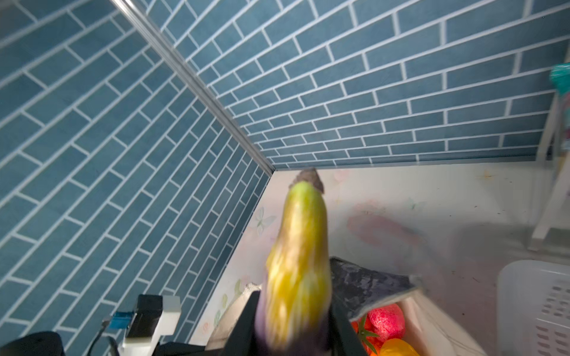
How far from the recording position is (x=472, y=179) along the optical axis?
44.2cm

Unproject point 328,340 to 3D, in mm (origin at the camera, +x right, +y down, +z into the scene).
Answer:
(12, 46, 65)

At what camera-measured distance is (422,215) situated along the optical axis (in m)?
0.455

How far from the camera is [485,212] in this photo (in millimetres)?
396

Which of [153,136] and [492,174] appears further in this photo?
[153,136]

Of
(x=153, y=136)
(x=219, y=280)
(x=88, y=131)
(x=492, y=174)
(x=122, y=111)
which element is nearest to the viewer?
(x=492, y=174)

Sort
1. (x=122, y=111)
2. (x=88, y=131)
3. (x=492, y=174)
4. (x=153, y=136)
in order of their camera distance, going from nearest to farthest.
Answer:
(x=492, y=174) → (x=88, y=131) → (x=122, y=111) → (x=153, y=136)

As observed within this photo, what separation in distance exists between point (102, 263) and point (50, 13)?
0.518 meters

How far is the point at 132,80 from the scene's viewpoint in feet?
1.729

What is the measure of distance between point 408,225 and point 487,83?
28.6 centimetres

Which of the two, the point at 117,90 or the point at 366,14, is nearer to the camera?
the point at 366,14

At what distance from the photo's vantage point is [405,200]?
0.495m

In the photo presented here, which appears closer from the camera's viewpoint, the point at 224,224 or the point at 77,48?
the point at 77,48

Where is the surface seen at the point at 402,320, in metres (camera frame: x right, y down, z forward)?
(0.167, 0.186, 0.297)

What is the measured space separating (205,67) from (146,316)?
59.7cm

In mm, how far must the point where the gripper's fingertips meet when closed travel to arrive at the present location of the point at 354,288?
222

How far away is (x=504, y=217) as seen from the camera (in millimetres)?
378

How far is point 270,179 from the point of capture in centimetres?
84.8

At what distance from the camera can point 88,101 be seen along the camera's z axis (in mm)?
465

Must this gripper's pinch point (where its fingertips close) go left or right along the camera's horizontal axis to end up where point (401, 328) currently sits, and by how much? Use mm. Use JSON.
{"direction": "right", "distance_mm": 163}

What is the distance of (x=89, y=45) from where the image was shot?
0.459 meters

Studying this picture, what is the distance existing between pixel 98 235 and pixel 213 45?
52.6 cm

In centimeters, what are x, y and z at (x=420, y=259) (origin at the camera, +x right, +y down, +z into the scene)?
(26.8, 14.0, 41.0)

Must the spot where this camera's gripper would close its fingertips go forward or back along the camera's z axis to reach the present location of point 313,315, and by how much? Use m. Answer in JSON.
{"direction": "back", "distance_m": 0.029}

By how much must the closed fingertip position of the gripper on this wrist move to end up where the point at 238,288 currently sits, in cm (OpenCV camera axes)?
(-15.6, 24.4, 52.3)

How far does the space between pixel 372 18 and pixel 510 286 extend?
427mm

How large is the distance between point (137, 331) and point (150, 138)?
0.495m
